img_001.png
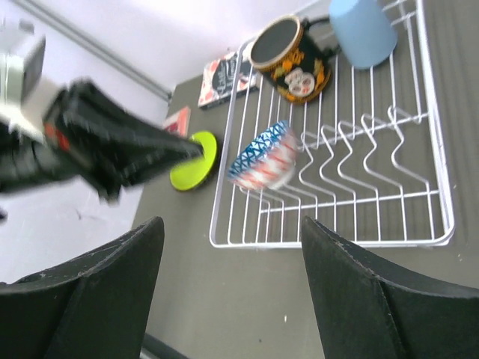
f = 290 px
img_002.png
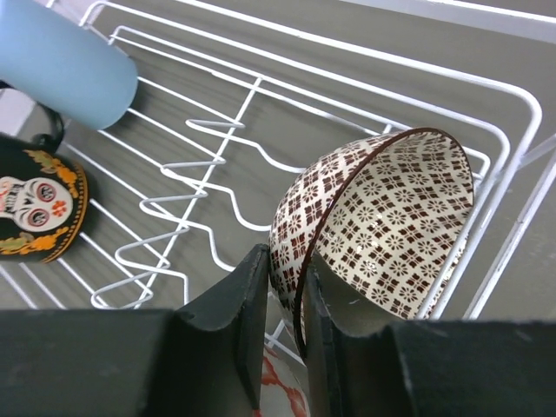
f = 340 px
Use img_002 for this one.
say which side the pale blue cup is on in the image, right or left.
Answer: left
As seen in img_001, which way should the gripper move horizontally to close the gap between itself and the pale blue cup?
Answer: right
